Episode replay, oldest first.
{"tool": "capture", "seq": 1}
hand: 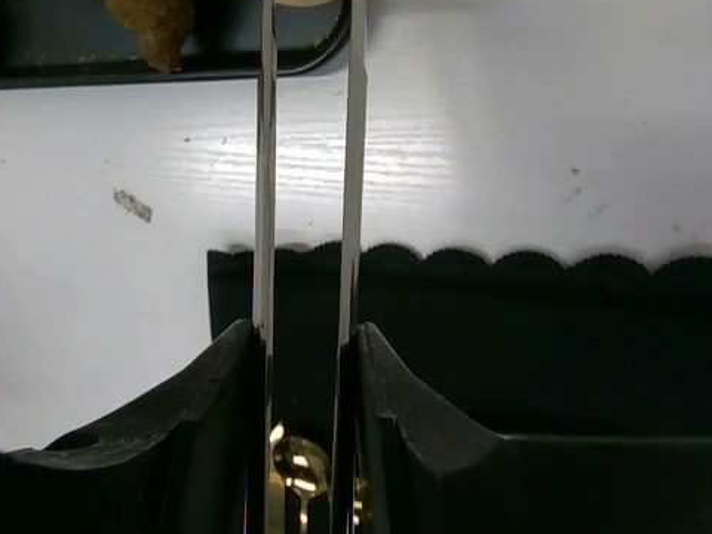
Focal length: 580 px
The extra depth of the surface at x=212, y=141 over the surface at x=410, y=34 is 0.044 m.
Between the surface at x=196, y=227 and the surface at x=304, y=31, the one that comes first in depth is the surface at x=304, y=31.
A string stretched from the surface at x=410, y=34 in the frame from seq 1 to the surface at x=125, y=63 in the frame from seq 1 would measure 0.171 m.
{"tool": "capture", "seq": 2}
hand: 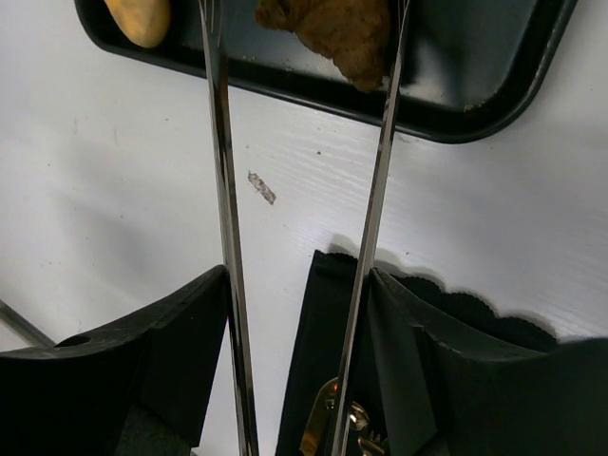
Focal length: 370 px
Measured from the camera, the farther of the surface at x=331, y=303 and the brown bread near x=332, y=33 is the surface at x=331, y=303.
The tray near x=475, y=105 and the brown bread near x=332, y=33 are 0.086 m apart.
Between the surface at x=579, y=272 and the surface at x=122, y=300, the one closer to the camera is the surface at x=579, y=272.
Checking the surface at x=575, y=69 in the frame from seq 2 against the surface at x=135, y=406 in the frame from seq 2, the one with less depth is the surface at x=135, y=406 in the frame from seq 2.
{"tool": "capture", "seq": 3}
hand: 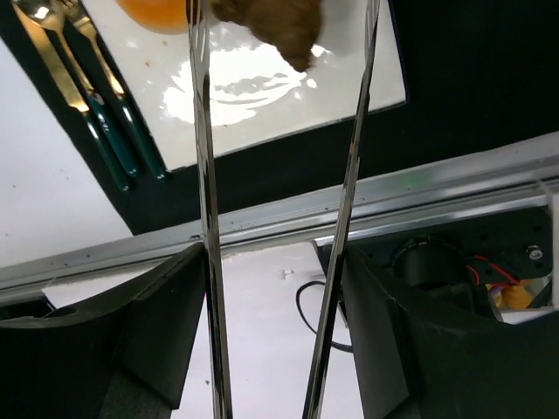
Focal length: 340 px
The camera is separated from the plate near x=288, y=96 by 0.264 m.
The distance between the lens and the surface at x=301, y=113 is 0.268 m.
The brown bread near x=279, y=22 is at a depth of 0.226 m.
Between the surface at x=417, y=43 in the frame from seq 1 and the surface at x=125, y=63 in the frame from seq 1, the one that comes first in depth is the surface at x=417, y=43 in the frame from seq 1.
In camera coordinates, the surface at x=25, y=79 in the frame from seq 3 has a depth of 0.323 m.
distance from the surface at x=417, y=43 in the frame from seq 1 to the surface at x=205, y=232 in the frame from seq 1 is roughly 0.164 m
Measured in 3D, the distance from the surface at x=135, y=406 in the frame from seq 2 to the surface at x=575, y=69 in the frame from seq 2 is 0.221 m.
